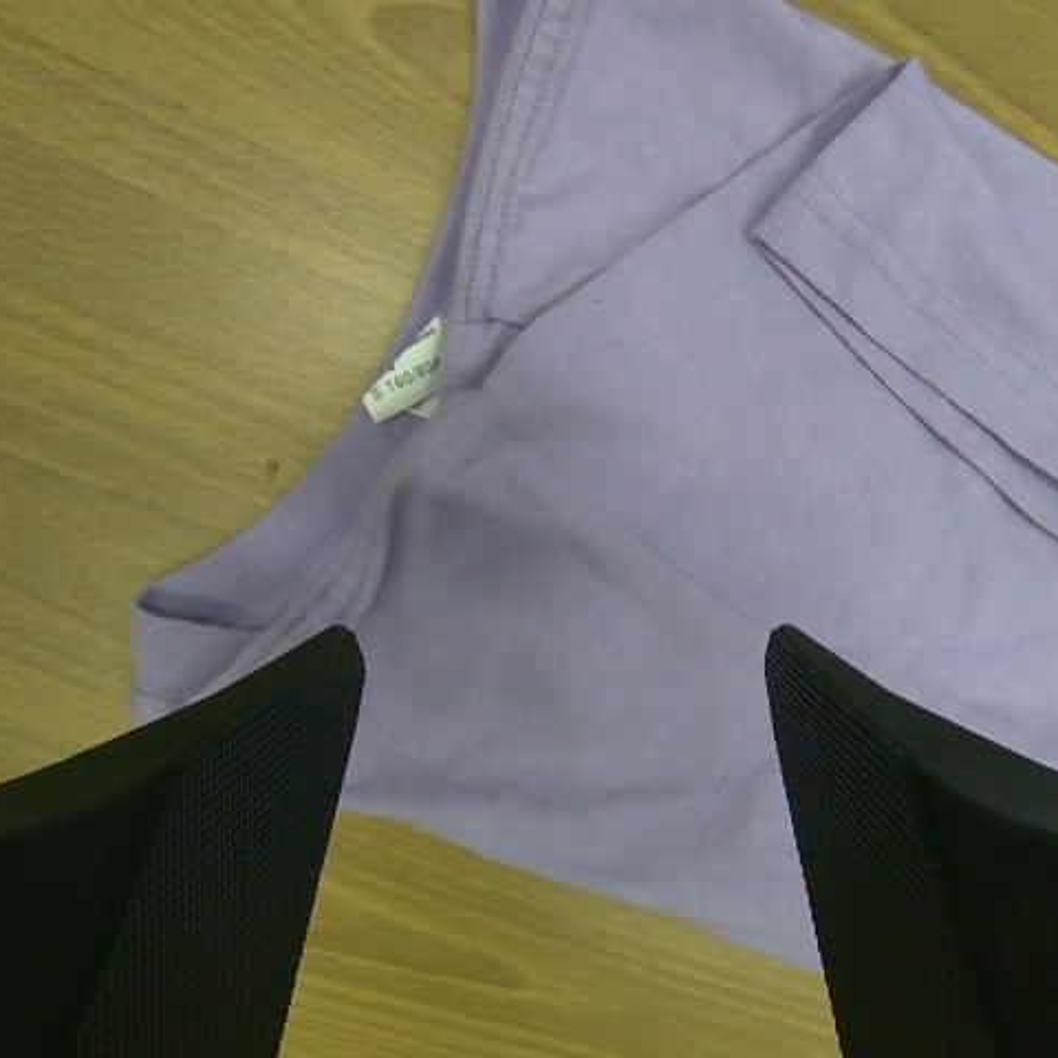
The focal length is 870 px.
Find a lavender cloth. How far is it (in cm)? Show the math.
Location: (805, 353)
Edge pixels: (635, 900), (964, 110)
Apparent size = sqrt((964 - 635)^2 + (900 - 110)^2) = 856 px
True size ≈ 22.6 cm
Depth = focal length * true size / apparent size = 870 * 22.6 / 856 = 23.0 cm
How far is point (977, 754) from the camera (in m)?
0.089
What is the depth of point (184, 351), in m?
0.199
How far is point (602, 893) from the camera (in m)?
0.235
